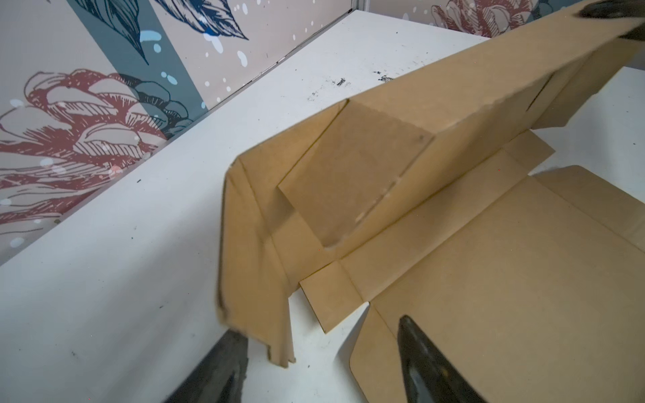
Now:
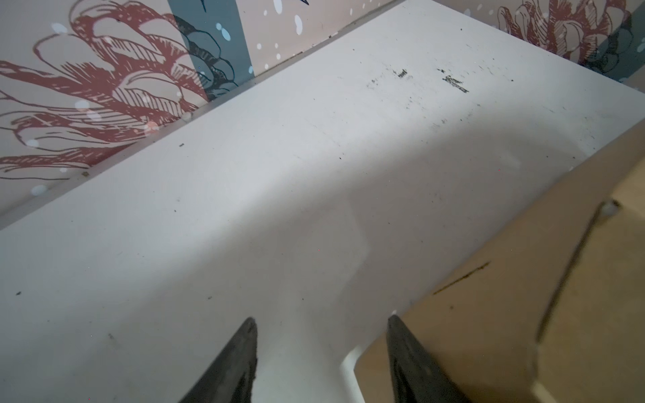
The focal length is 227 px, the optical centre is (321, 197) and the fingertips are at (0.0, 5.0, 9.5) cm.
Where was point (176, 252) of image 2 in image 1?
[133, 272]
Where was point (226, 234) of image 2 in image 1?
[177, 249]
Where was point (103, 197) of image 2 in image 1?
[72, 238]
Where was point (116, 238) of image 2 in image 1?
[81, 269]
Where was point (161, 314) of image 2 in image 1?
[119, 325]
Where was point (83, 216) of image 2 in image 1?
[52, 256]
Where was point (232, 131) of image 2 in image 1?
[184, 161]
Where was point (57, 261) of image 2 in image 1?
[30, 298]
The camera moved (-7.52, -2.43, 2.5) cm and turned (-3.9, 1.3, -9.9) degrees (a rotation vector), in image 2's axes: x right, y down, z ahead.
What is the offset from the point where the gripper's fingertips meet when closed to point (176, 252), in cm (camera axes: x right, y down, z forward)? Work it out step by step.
Same point in image 1: (133, 272)
Lens distortion: small
With the camera's turn undone = (133, 272) rotated by (3.9, -1.3, 9.9) degrees = (118, 223)
Parallax in x = 118 − 176 = -58 px
Pixels from centre = 118 − 321 = -203 px
Depth = (focal length × move right − pixels from centre × move ahead) / parallax = (227 × (-7.52) − (-203) × 2.5) / (-58) = (-1707.04 − (-507.5)) / (-58) = -1199.54 / (-58) = 20.7 cm
Right of the camera ≈ -13.2 cm
Down from the camera ≈ 4.7 cm
Offset = (right, down, depth) − fingertips = (-13.2, 4.7, 20.7) − (0.0, 5.0, 9.5) = (-13.2, -0.3, 11.2) cm
Between the fingers? no
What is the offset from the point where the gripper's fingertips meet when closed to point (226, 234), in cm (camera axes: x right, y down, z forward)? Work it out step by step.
Same point in image 1: (177, 249)
Lens distortion: small
With the camera's turn undone = (177, 249) rotated by (3.9, -1.3, 9.9) degrees = (166, 208)
Parallax in x = 166 − 226 = -60 px
Pixels from centre = 166 − 321 = -155 px
Depth = (focal length × move right − pixels from centre × move ahead) / parallax = (227 × (-7.52) − (-155) × 2.5) / (-60) = (-1707.04 − (-387.5)) / (-60) = -1319.54 / (-60) = 22.0 cm
Right of the camera ≈ -9.2 cm
Down from the camera ≈ 3.4 cm
Offset = (right, down, depth) − fingertips = (-9.2, 3.4, 22.0) − (0.0, 5.0, 9.5) = (-9.2, -1.6, 12.5) cm
Between the fingers? no
